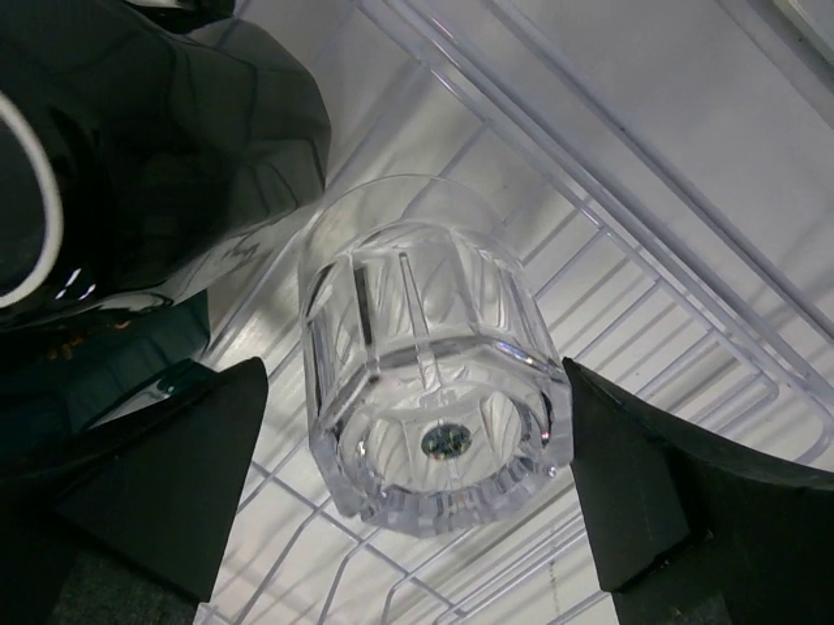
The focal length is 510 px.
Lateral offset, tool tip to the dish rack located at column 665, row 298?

Looks like 0.107 m to the right.

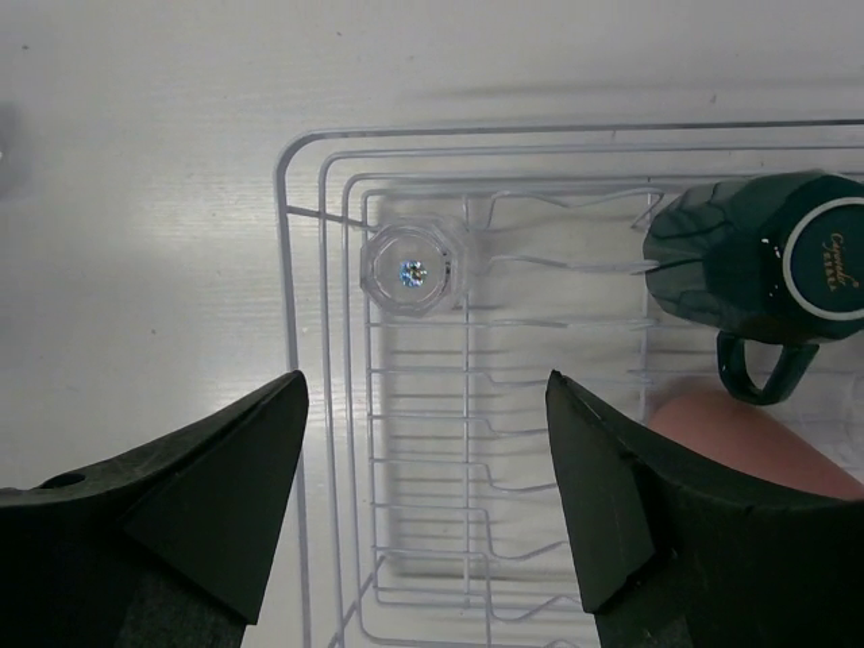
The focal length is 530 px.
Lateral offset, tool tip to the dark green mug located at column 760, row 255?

Looks like 0.129 m to the right.

